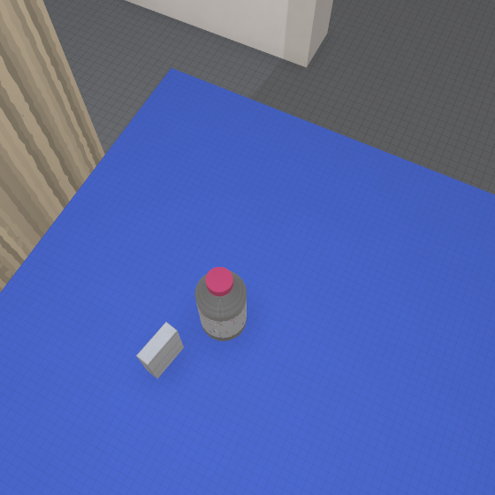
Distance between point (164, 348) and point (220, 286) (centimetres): 10.9 centimeters
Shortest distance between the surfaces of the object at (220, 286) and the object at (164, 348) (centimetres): 3.4 centimeters
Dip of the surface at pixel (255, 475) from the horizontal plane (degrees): 0 degrees
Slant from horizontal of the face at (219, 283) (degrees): 0 degrees
